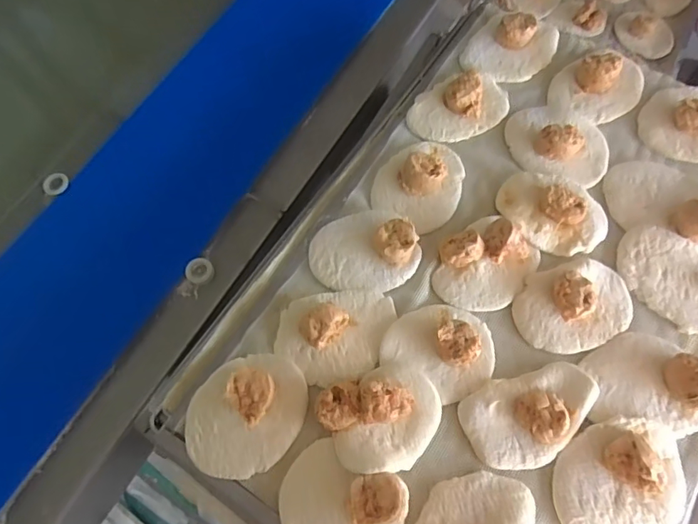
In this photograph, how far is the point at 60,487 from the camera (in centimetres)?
49.1

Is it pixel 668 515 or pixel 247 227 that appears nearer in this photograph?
pixel 668 515

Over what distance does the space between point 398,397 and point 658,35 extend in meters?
0.868

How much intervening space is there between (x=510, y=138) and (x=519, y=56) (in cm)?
10.6

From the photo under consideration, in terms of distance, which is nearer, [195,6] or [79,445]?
[79,445]

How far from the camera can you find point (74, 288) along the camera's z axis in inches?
30.71

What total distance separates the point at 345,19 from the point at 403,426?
2.166 ft

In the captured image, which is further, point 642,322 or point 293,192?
point 293,192

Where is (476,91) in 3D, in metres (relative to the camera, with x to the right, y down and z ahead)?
(0.133, -0.178, 0.514)

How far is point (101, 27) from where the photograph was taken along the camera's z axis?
54.84 inches

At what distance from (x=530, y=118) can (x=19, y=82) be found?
138.2cm

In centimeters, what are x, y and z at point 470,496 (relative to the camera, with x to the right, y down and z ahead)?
(9.7, 18.7, 39.2)

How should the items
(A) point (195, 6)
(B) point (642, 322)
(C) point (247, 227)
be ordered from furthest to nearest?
(A) point (195, 6) → (C) point (247, 227) → (B) point (642, 322)

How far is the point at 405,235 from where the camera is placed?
454mm

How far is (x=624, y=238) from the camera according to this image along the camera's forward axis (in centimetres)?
47.6

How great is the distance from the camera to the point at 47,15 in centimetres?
126.7

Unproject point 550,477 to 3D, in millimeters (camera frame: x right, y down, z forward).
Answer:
(164, 175, 399)

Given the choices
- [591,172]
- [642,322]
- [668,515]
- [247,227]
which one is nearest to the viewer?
[668,515]

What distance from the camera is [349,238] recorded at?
47.7cm

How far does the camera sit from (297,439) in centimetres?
41.8

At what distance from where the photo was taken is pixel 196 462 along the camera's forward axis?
16.14 inches

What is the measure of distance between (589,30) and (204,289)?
821 millimetres

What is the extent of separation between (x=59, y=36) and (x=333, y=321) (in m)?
1.333
